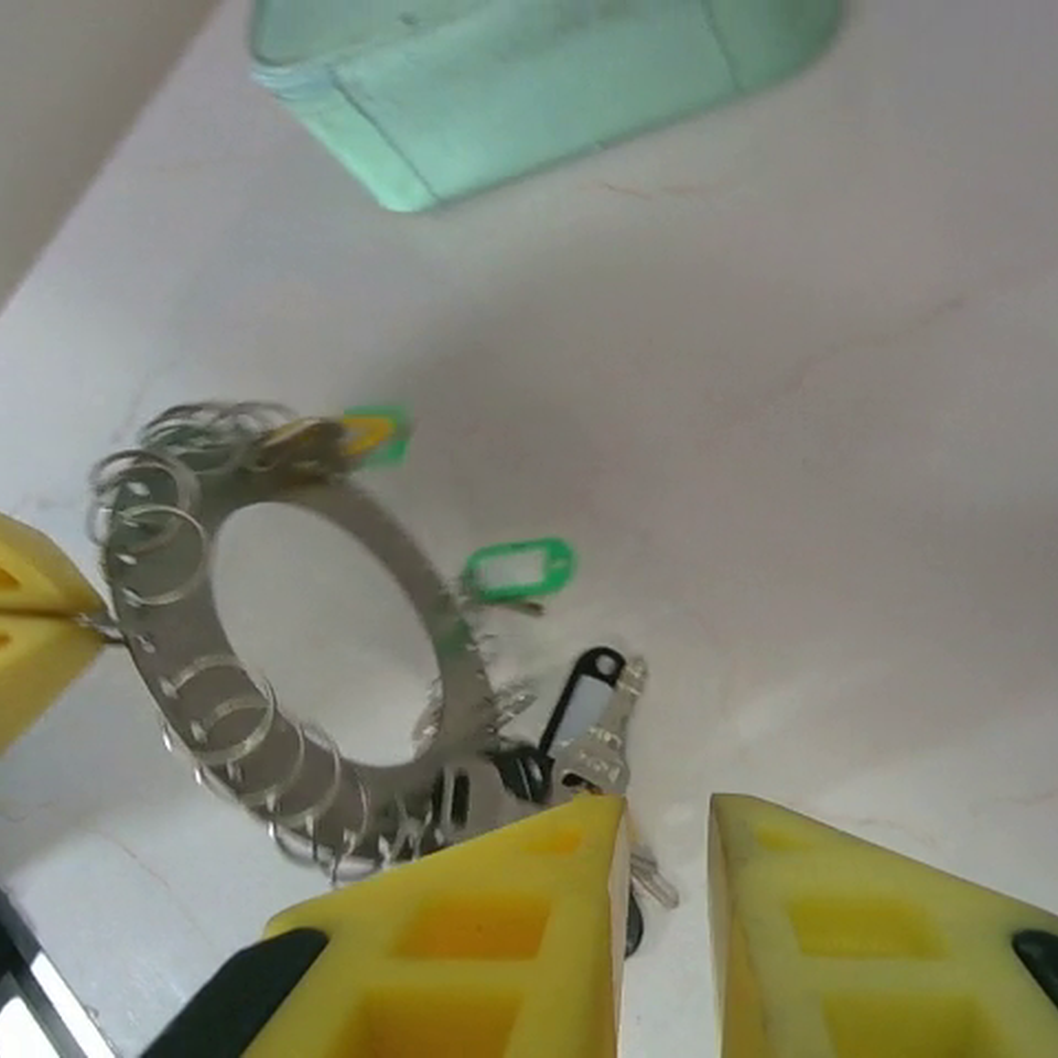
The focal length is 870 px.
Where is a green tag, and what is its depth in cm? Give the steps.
Position in the image: (519, 571)
Edge pixels: (516, 542), (521, 602)
Size in pixels = √((521 - 516)² + (602 - 542)²) = 60 px
Real size ≈ 2.4 cm
Distance from the camera = focal length · real size / size in pixels = 870 · 2.4 / 60 = 34.8 cm
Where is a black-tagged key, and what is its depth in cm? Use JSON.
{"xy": [585, 695], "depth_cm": 30.3}
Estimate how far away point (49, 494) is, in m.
0.48
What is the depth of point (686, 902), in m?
0.27
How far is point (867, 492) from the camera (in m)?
0.29
